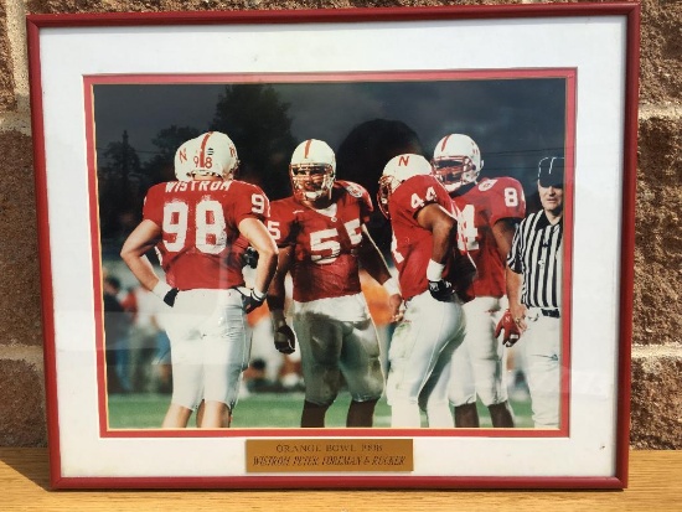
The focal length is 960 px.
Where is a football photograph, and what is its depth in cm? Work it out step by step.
Pixel: (336, 247)
Endpoints: (44, 247), (629, 242)
Size in pixels = sqrt((629 - 44)**2 + (247 - 242)**2) = 585 px
True size ~ 43.0 cm
Depth = focal length * true size / size in pixels = 960 * 43.0 / 585 = 70.6 cm
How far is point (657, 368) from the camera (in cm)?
75.5
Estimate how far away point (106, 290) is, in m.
0.711
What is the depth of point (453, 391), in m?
0.714
